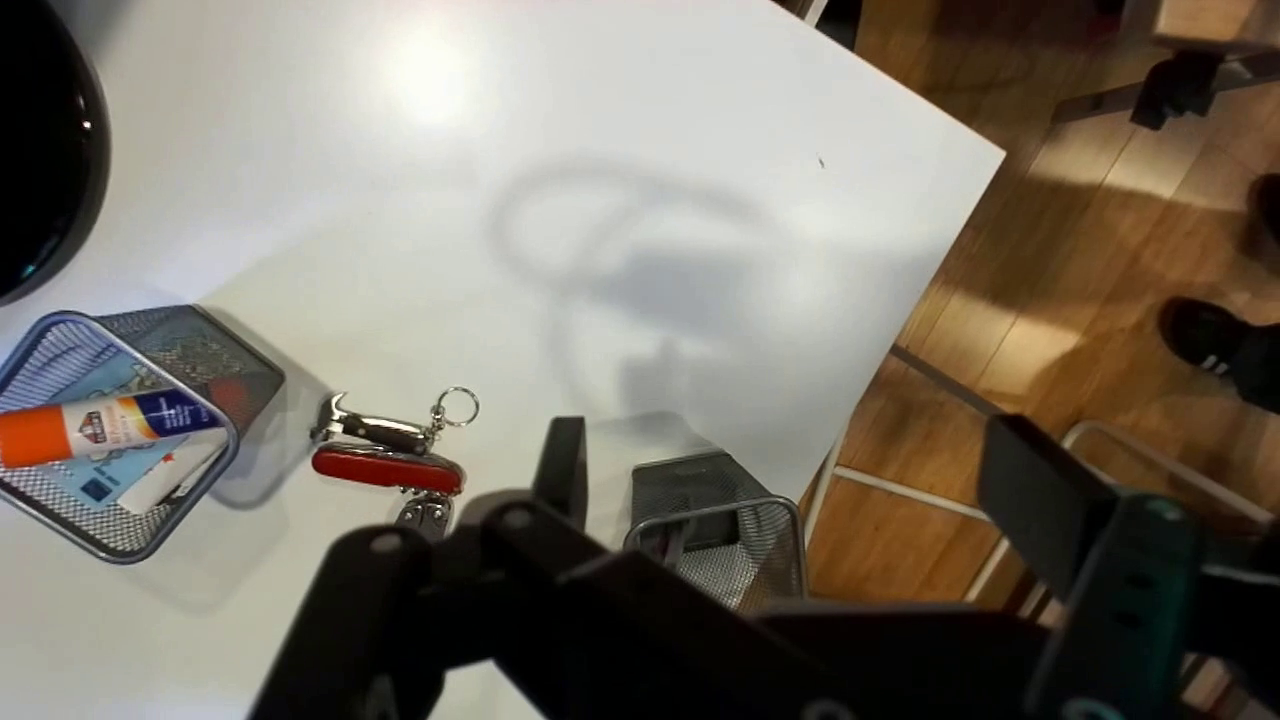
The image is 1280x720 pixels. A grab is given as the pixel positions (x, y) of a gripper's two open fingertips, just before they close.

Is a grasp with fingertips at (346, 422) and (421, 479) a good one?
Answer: No

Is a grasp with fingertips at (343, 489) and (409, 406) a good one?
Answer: Yes

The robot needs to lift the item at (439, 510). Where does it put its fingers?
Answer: [[364, 500], [428, 407]]

